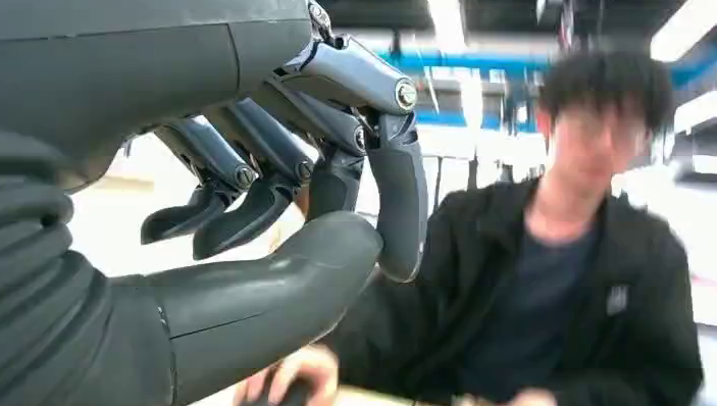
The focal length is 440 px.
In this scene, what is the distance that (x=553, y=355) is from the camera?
2.362ft

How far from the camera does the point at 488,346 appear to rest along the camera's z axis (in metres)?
0.75

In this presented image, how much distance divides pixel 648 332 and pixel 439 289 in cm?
33.1

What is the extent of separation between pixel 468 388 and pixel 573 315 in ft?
0.73

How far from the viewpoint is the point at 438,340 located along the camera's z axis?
0.76 meters

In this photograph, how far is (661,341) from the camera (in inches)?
25.70

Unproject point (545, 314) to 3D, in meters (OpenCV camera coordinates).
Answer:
(0.311, 0.186, 0.714)

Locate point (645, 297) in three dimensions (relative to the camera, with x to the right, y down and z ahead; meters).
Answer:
(0.454, 0.150, 0.666)

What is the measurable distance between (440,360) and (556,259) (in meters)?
0.26

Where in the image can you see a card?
[300,202]

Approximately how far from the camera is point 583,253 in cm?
70.9

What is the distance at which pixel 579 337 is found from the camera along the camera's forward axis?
2.289 ft

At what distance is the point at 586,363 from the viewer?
2.293 ft

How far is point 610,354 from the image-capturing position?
27.22 inches
